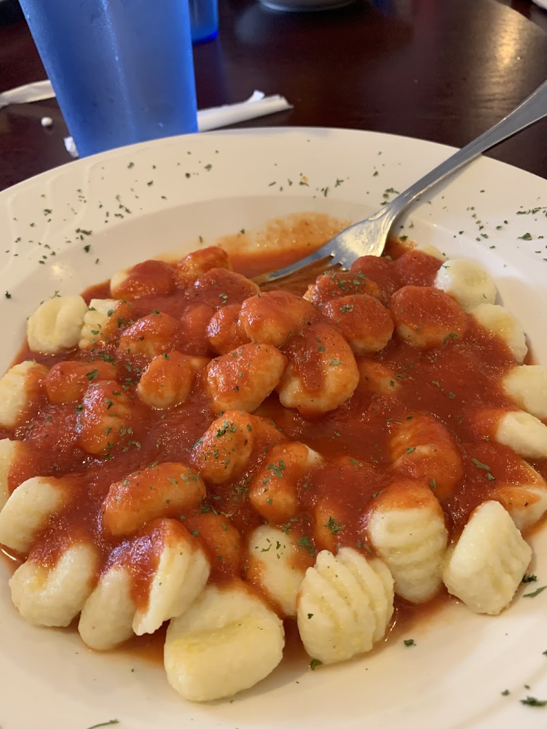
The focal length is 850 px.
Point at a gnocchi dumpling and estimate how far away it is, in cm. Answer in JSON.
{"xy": [222, 643], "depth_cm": 19.3}
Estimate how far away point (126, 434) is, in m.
0.23
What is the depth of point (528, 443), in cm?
22.4
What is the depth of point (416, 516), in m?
0.20
